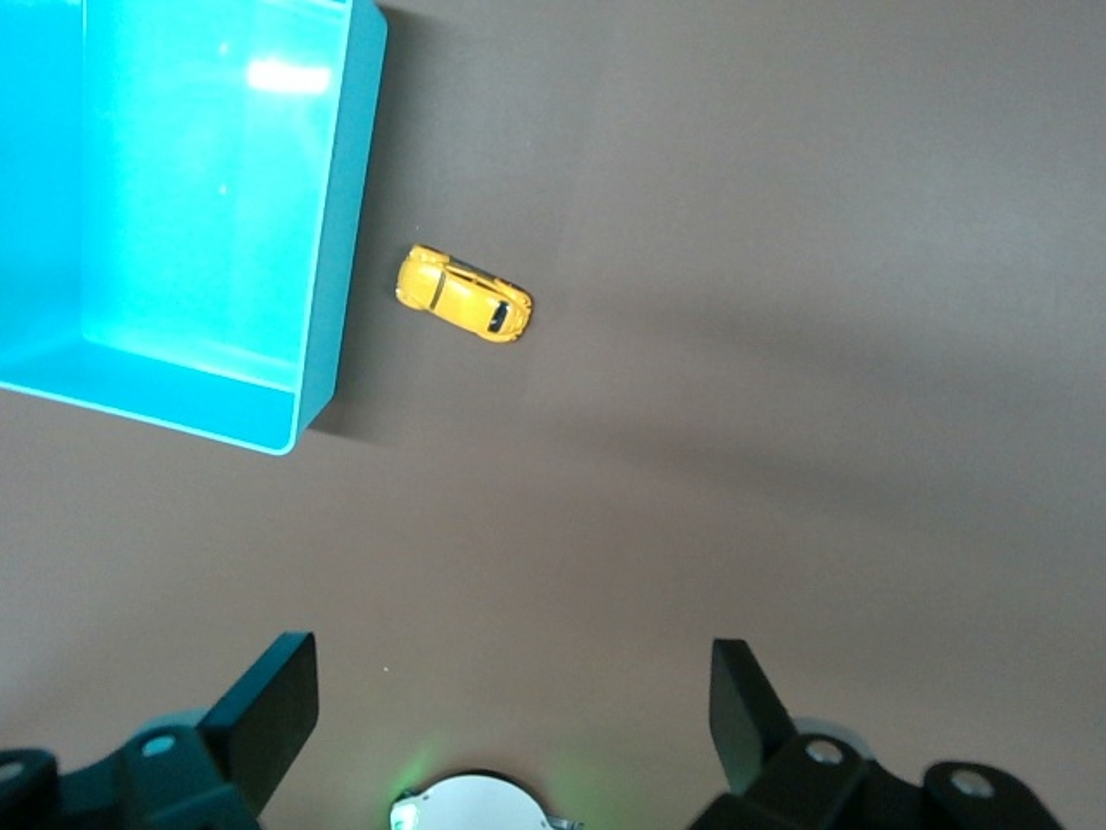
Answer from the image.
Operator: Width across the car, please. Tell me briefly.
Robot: Approximately 4.3 cm.
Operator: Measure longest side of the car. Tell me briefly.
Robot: That's around 10.5 cm.
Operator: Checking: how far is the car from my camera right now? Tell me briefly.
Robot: It's roughly 50.1 cm from the lens.
